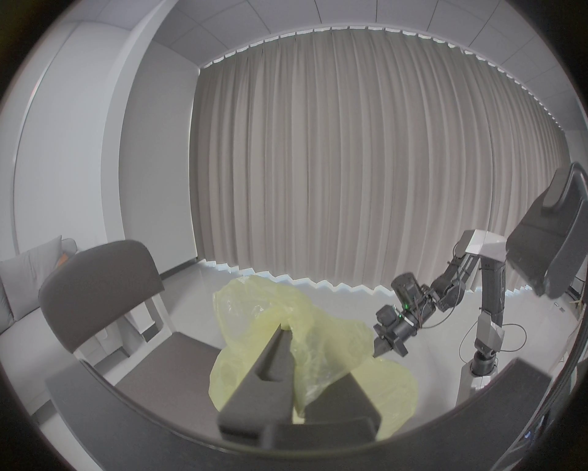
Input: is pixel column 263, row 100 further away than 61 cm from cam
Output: yes
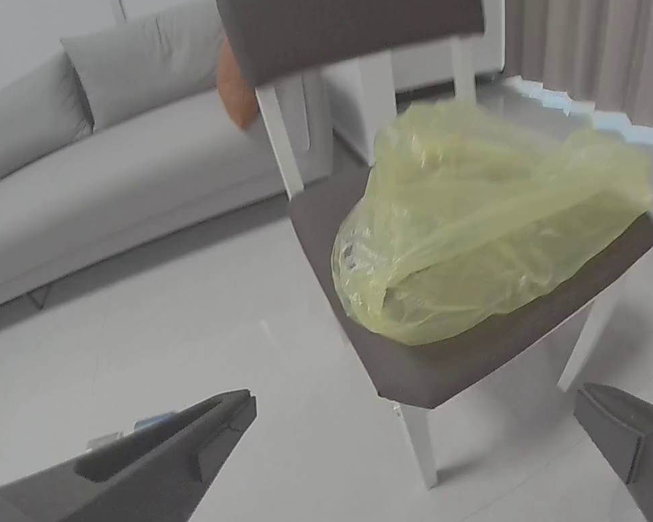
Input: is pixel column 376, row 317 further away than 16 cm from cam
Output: yes
